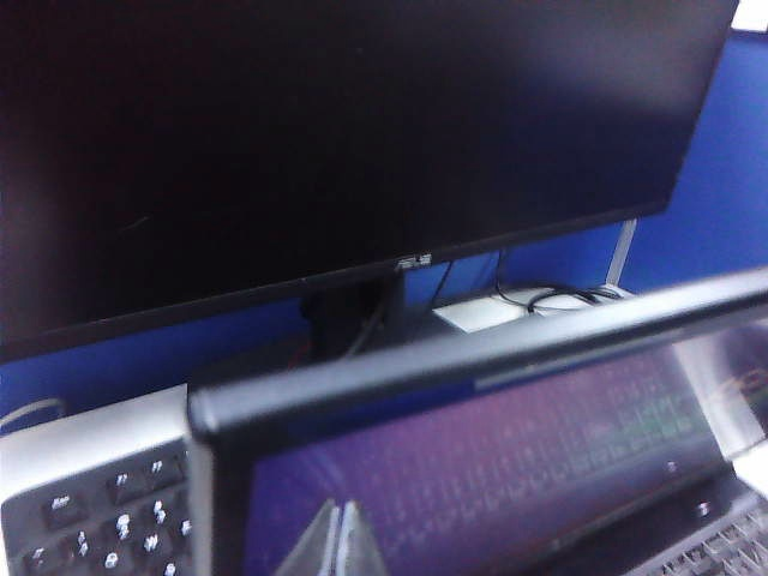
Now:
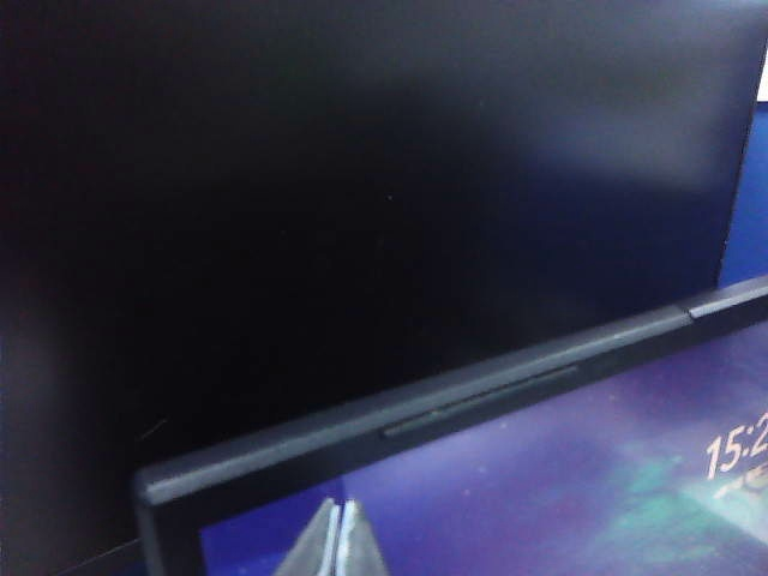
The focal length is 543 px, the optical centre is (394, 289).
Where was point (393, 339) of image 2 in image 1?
[353, 201]
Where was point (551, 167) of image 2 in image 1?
[516, 65]
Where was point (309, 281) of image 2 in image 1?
[280, 133]
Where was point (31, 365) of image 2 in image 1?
[39, 161]
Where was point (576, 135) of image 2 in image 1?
[544, 37]
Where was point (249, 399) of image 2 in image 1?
[221, 229]
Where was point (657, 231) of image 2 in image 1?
[613, 146]
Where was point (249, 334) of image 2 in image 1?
[224, 171]
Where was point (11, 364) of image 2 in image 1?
[22, 157]
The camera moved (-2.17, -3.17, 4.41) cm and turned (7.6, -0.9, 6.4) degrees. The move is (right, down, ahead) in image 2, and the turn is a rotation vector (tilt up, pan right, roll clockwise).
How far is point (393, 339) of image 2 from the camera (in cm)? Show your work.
Match in image 1: (353, 201)
Lens distortion: small
Corrected for the turn = (353, 201) rotated by (-7.6, 0.9, -6.4) degrees = (357, 278)
Shift in y = 278 - 339 = -61 px
Pixels from centre = 278 - 289 = -11 px
Depth = (focal length × move down - pixels from centre × move ahead) / shift = (543 × (-3.17) - (-11) × 4.41) / (-61) = (-1721.31 - (-48.51)) / (-61) = -1672.8 / (-61) = 27.4 cm
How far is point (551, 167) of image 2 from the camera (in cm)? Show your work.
Match in image 1: (516, 65)
Lens distortion: small
Corrected for the turn = (516, 65) rotated by (-7.6, 0.9, -6.4) degrees = (498, 133)
Shift in x = 498 - 551 = -53 px
Pixels from centre = 498 - 394 = 104 px
Depth = (focal length × move right - pixels from centre × move ahead) / shift = (543 × (-2.17) - 104 × 4.41) / (-53) = (-1178.31 - 458.64) / (-53) = -1636.95 / (-53) = 30.9 cm
